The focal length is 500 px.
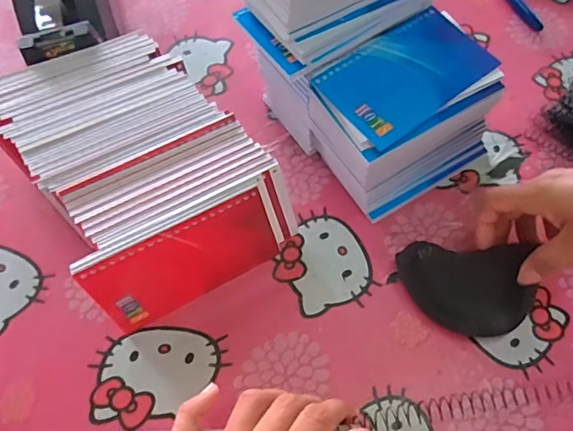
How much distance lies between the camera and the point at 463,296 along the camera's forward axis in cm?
35.8

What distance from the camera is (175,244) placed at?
35.4 centimetres

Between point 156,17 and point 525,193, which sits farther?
point 156,17

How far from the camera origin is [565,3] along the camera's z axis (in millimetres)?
528

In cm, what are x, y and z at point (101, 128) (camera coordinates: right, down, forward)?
(-13.5, -6.4, 39.0)

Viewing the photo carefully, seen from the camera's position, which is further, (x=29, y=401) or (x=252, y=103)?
(x=252, y=103)

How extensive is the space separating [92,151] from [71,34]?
0.359 ft

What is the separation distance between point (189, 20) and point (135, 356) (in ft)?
1.171

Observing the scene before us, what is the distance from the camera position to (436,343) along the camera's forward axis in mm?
368

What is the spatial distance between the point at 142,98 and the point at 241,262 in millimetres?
148

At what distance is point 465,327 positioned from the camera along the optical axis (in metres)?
0.358

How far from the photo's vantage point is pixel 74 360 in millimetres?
386

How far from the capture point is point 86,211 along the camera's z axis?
0.356 meters

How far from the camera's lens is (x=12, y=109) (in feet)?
1.318

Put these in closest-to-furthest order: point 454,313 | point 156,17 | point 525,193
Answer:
point 525,193, point 454,313, point 156,17

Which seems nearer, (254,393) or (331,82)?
(254,393)

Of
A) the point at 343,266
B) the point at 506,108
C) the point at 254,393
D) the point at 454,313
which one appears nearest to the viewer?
the point at 254,393

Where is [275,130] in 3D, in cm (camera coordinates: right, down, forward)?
(-0.8, -8.0, 47.6)

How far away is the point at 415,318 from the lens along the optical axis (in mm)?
379

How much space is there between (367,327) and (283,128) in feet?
0.666

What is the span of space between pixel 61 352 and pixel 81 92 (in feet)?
0.641

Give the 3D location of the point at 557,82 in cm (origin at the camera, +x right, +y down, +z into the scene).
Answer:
(27.3, -13.4, 47.4)

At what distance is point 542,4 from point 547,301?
13.72 inches
